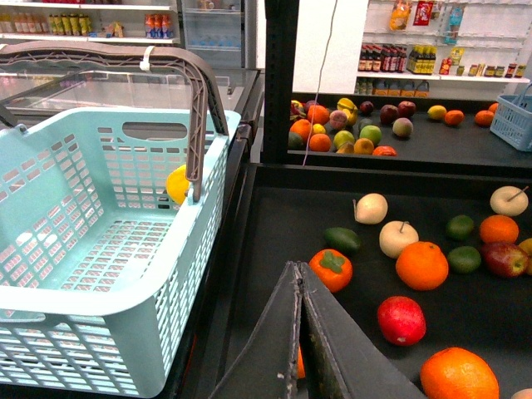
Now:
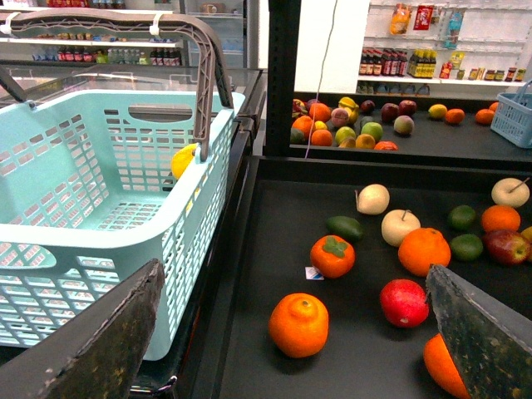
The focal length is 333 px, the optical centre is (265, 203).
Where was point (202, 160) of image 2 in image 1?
[195, 201]
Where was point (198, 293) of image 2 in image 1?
[194, 319]
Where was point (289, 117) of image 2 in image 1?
[287, 122]
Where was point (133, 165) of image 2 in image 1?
[128, 183]
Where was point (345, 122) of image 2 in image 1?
[343, 125]
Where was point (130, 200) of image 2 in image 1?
[125, 218]
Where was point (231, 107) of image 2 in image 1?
[226, 134]
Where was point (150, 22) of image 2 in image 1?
[141, 56]
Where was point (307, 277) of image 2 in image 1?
hidden
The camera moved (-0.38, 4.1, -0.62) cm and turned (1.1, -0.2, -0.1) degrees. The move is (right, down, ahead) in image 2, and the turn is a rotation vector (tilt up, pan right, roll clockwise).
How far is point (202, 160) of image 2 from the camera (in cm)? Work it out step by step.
Match in image 1: (195, 201)
Lens distortion: small
Corrected for the turn = (195, 201) rotated by (-1.1, 0.2, 0.1) degrees = (196, 207)
Parallax in y = 207 − 160 = 47 px
Pixels from centre = 207 − 203 = 4 px
Depth = (focal length × move down − pixels from centre × move ahead) ÷ parallax = (333 × 4.1 − 4 × (-0.62)) ÷ 47 = (1365.3 − (-2.48)) ÷ 47 = 1367.78 ÷ 47 = 29.1 cm
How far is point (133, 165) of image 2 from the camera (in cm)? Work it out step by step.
Match in image 1: (128, 183)
Lens distortion: small
Corrected for the turn = (128, 183) rotated by (-1.1, 0.2, 0.1) degrees = (130, 189)
Parallax in y = 189 − 165 = 24 px
Pixels from centre = 189 − 203 = -14 px
Depth = (focal length × move down − pixels from centre × move ahead) ÷ parallax = (333 × 4.1 − (-14) × (-0.62)) ÷ 24 = (1365.3 − 8.68) ÷ 24 = 1356.62 ÷ 24 = 56.5 cm
